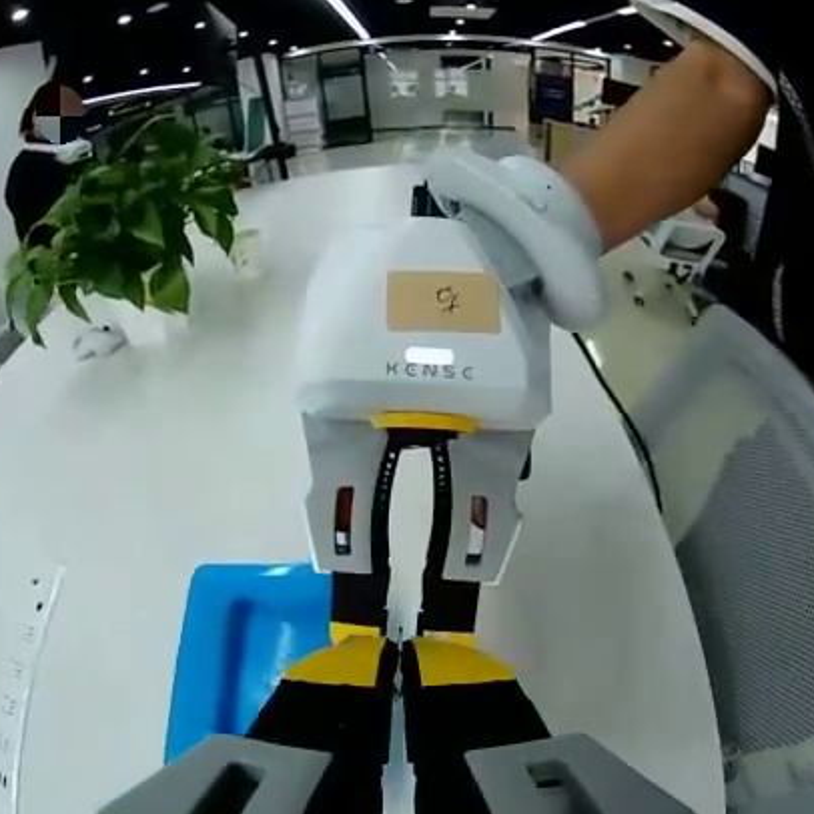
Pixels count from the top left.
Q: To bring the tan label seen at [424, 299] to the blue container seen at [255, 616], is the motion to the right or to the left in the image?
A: left
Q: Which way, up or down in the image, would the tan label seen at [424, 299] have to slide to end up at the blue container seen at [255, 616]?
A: down
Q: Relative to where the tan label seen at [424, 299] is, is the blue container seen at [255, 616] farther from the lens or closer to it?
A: farther
